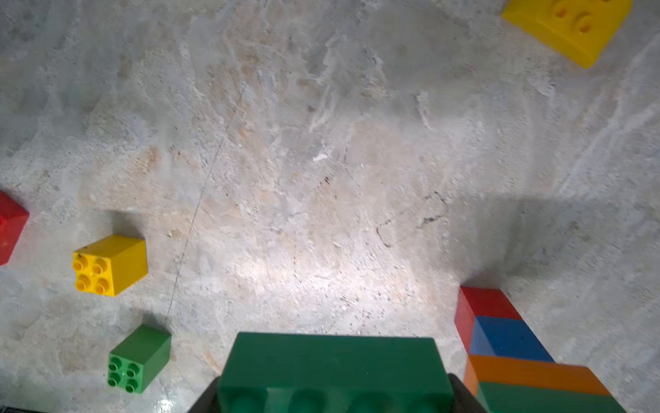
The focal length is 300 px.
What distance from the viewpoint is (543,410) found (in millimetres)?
134

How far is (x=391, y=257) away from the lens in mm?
242

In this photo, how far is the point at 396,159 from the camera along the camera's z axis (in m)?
0.224

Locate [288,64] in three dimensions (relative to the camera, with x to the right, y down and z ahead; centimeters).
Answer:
(-2.9, -9.3, 21.8)

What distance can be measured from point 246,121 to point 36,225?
0.224 meters

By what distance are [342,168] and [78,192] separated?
0.759 feet

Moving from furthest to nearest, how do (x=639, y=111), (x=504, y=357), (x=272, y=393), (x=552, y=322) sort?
1. (x=552, y=322)
2. (x=639, y=111)
3. (x=504, y=357)
4. (x=272, y=393)

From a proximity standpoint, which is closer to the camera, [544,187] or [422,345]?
[422,345]

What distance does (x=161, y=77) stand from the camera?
0.757 feet

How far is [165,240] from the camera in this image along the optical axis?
264 mm

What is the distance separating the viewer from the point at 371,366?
0.082 meters

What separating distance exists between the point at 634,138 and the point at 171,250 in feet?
1.177

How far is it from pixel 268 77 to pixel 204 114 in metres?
0.057

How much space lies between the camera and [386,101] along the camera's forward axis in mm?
216

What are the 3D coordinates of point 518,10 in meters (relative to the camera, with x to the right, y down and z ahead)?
(0.114, -0.110, 0.186)

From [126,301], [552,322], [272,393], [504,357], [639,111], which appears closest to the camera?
[272,393]

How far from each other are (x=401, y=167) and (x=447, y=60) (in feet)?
0.232

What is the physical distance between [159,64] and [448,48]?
207mm

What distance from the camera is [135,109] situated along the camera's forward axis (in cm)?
23.9

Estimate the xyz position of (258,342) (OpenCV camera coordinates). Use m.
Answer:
(-0.021, 0.038, 0.089)

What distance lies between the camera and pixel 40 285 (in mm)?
292

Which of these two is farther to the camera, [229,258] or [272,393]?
[229,258]

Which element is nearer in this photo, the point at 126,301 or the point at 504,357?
the point at 504,357
